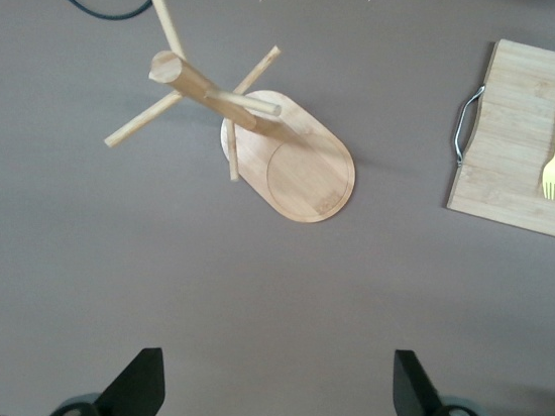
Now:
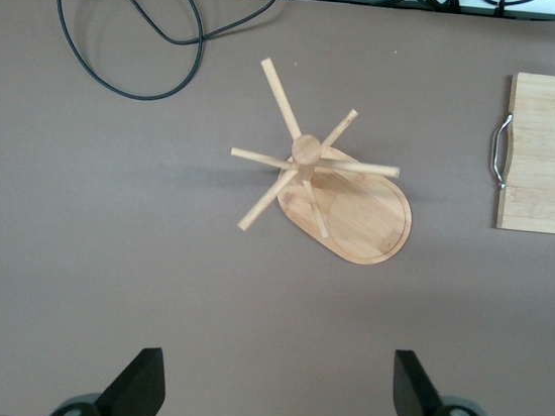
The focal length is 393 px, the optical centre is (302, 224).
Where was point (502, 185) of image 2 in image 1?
[459, 162]
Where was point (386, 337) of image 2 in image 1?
[311, 300]
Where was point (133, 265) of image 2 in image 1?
[76, 184]
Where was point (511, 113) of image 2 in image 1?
[484, 84]
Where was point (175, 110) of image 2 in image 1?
[133, 34]
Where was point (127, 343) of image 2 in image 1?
[63, 259]
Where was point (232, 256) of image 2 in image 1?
[170, 192]
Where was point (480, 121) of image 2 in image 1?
[450, 89]
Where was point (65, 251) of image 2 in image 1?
[15, 161]
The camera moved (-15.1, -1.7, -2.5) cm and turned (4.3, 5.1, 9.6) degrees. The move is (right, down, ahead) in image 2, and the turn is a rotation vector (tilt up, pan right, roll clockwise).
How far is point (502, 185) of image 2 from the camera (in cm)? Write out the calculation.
Match in image 1: (459, 162)
Lens distortion: small
Corrected for the turn = (459, 162) rotated by (-4.3, -5.1, -9.6) degrees = (409, 172)
Disparity in x = 409 − 502 = -93 px
Pixels from centre = 409 − 302 = 107 px
Depth = (focal length × move right − pixels from centre × move ahead) ÷ disparity = (393 × (-15.1) − 107 × (-2.5)) ÷ (-93) = (-5934.3 − (-267.5)) ÷ (-93) = -5666.8 ÷ (-93) = 60.9 cm
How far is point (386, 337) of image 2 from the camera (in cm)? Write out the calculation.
Match in image 1: (311, 300)
Lens distortion: small
Corrected for the turn = (311, 300) rotated by (-4.3, -5.1, -9.6) degrees = (291, 331)
Disparity in x = 291 − 386 = -95 px
Pixels from centre = 291 − 302 = -11 px
Depth = (focal length × move right − pixels from centre × move ahead) ÷ disparity = (393 × (-15.1) − (-11) × (-2.5)) ÷ (-95) = (-5934.3 − 27.5) ÷ (-95) = -5961.8 ÷ (-95) = 62.8 cm
